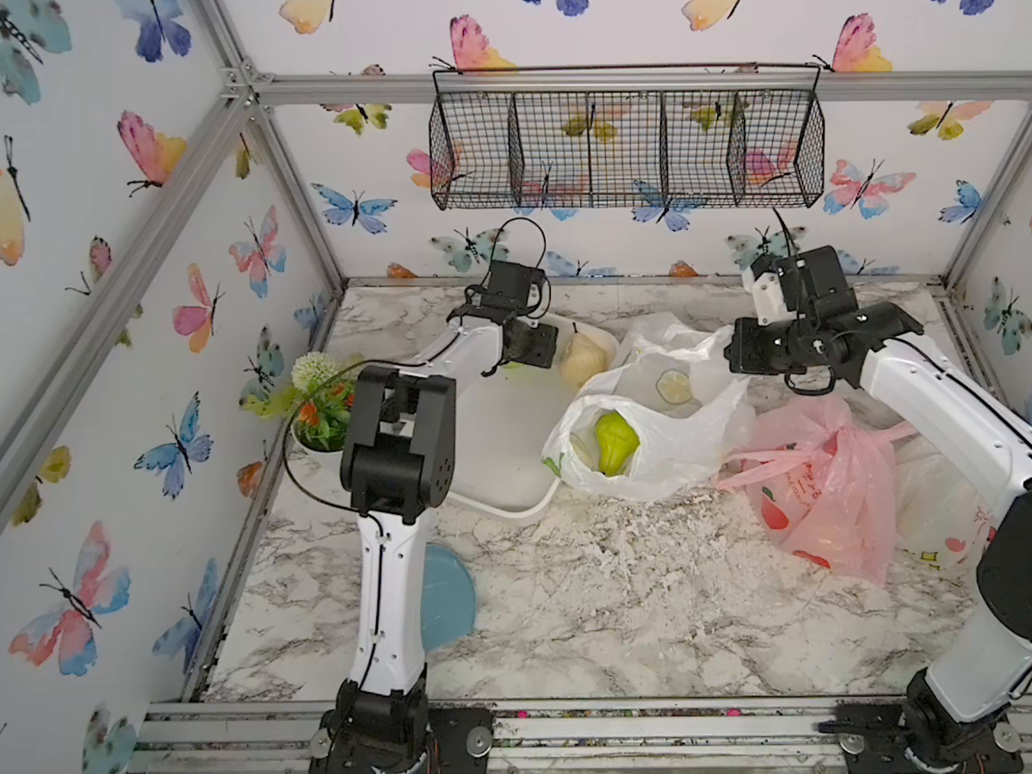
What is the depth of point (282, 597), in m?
0.864
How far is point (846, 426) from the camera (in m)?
0.852
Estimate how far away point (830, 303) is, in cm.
67.0
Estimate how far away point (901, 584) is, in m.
0.875
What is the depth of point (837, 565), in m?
0.833
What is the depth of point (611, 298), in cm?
121.8
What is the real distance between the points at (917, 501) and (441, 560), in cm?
64.6
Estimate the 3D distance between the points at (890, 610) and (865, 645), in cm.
6.1
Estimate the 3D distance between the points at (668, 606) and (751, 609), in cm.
11.0
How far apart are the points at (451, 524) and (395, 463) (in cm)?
35.5
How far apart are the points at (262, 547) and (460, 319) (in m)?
0.455
